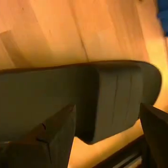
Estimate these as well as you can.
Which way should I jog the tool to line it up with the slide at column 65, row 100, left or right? Left for the slide at column 65, row 100.
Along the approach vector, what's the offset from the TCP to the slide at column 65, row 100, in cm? I'd say 6.8 centimetres.
